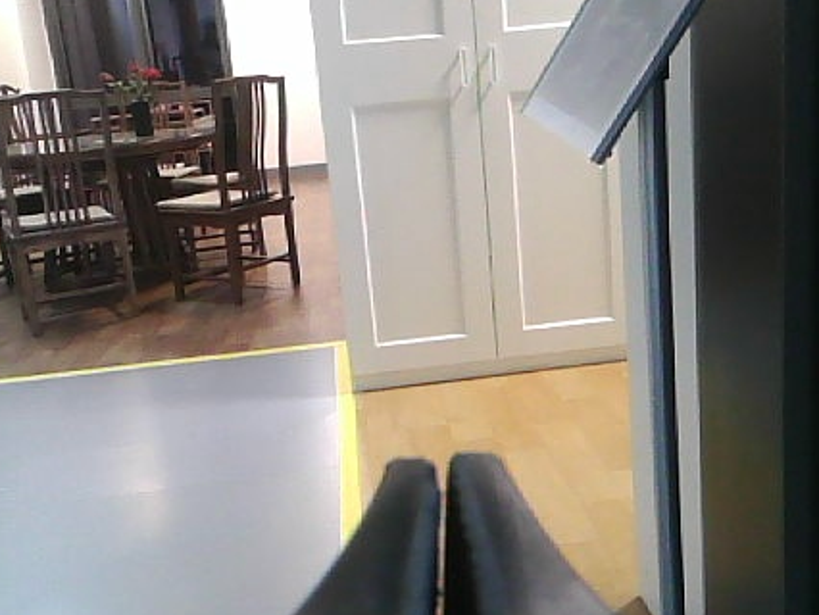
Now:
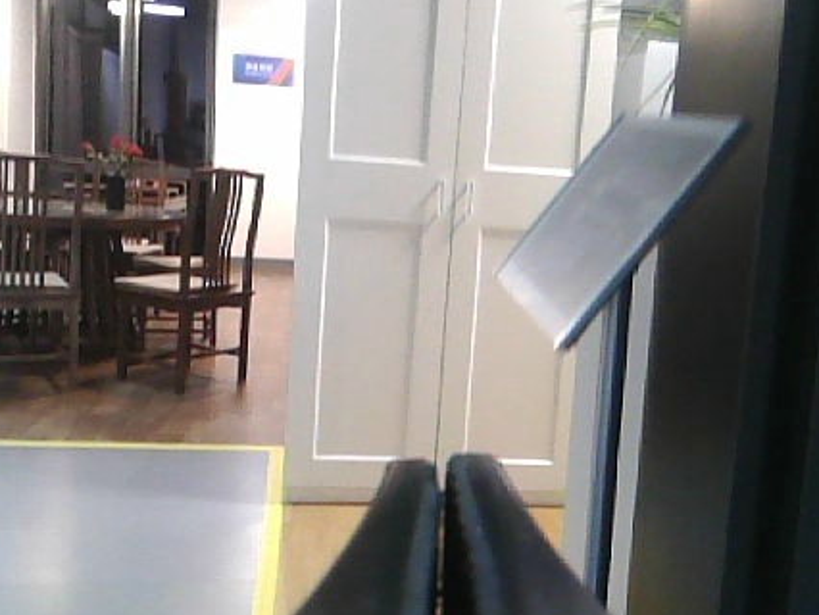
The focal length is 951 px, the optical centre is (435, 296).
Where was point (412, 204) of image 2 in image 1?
[435, 79]
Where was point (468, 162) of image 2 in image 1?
[486, 26]
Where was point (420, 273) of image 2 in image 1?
[454, 150]
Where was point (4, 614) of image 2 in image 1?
[108, 526]
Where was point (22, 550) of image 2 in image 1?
[114, 468]
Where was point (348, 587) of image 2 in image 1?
on the gripper
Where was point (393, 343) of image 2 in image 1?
[437, 223]
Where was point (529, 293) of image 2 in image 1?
[558, 117]
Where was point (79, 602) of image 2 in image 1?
[176, 507]
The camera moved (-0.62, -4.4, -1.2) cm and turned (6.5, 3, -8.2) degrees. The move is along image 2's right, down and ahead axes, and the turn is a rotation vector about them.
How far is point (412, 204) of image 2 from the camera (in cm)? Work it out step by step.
Match in image 1: (435, 79)
Lens distortion: small
With the camera's turn undone = (435, 79) rotated by (-6.5, -3, 8.2) degrees = (409, 188)
Shift in y = 188 - 204 = -16 px
Pixels from centre = 188 - 296 = -108 px
Depth = (focal length * move down - pixels from centre * move ahead) / shift = (951 * (-4.4) - (-108) * (-1.2)) / (-16) = (-4184.4 - 129.6) / (-16) = -4314 / (-16) = 269.6 cm
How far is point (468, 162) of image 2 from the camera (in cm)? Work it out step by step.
Match in image 1: (486, 26)
Lens distortion: small
With the camera's turn undone = (486, 26) rotated by (-6.5, -3, 8.2) degrees = (465, 146)
Shift in y = 146 - 162 = -16 px
Pixels from centre = 146 - 296 = -150 px
Depth = (focal length * move down - pixels from centre * move ahead) / shift = (951 * (-4.4) - (-150) * (-1.2)) / (-16) = (-4184.4 - 180) / (-16) = -4364.4 / (-16) = 272.8 cm
